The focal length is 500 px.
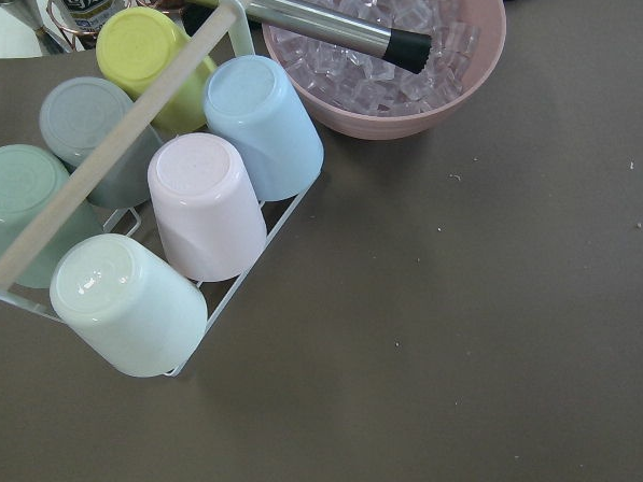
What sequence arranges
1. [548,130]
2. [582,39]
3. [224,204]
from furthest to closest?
[582,39], [548,130], [224,204]

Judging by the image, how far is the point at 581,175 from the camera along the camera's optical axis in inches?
18.51

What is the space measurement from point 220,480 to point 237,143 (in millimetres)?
262

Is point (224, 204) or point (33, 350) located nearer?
point (224, 204)

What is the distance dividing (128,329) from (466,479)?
28.3cm

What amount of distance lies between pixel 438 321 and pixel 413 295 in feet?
0.10

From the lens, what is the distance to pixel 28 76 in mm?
505

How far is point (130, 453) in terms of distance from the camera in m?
0.40

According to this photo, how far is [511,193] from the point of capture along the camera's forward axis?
0.47m

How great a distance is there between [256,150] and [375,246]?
0.541ft

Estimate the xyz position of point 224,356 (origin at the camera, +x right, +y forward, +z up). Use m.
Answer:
(-0.081, 0.420, -0.097)

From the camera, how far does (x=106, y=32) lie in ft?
1.08

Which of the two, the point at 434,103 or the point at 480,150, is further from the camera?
the point at 480,150

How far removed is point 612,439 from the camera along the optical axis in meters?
0.40

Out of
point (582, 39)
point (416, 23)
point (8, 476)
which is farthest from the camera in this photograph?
point (582, 39)

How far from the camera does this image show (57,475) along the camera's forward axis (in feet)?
1.29

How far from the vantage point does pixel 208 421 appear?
0.41 metres

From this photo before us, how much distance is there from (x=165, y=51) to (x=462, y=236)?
28.7 cm

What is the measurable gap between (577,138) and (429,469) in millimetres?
334

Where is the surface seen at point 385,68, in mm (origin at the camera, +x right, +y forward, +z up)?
(57, 450, 155)

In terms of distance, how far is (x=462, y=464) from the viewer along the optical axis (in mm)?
395

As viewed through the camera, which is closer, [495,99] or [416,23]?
[416,23]

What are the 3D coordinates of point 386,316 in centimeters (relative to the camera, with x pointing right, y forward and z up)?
(5.5, 43.0, -6.5)
